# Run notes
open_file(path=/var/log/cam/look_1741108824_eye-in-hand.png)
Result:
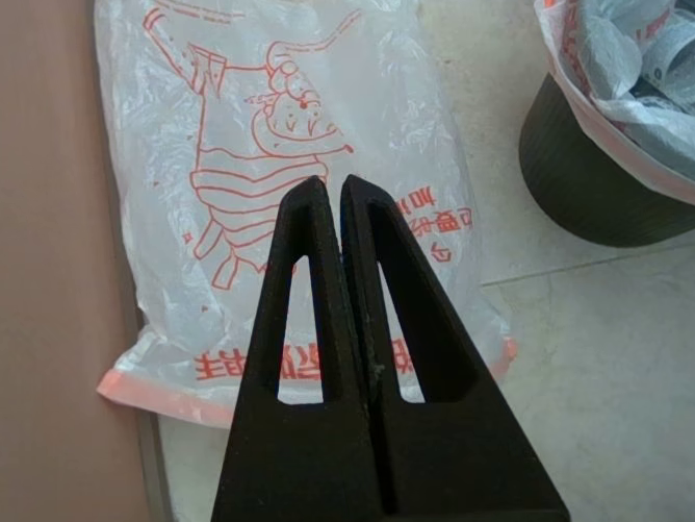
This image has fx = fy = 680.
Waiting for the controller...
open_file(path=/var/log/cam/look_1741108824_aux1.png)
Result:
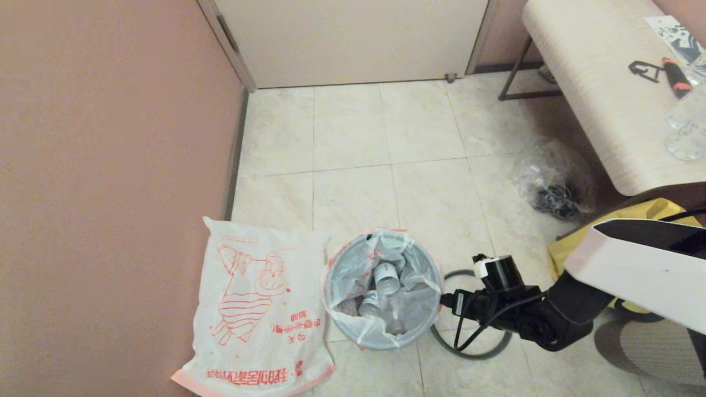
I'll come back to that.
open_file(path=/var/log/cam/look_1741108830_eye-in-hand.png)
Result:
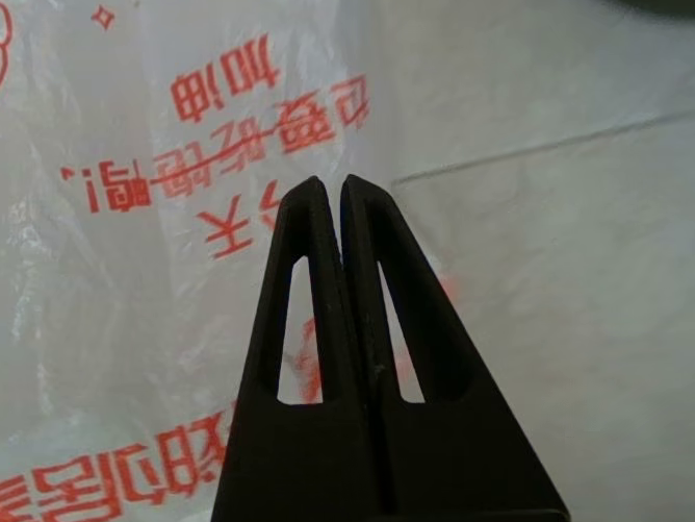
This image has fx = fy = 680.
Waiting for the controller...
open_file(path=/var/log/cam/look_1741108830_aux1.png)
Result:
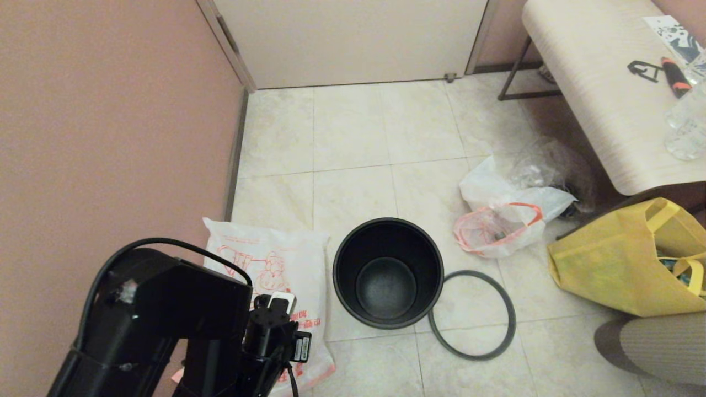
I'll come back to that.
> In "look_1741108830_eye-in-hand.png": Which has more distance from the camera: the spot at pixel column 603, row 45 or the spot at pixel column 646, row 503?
spot at pixel column 646, row 503
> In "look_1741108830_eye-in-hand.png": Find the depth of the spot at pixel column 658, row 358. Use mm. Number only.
451
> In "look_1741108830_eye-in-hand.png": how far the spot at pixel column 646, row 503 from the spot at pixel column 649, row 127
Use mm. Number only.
239
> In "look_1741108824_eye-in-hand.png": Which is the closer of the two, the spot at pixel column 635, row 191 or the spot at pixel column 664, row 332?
spot at pixel column 635, row 191
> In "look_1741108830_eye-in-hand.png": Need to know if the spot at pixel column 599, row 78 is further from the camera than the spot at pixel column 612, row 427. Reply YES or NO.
NO
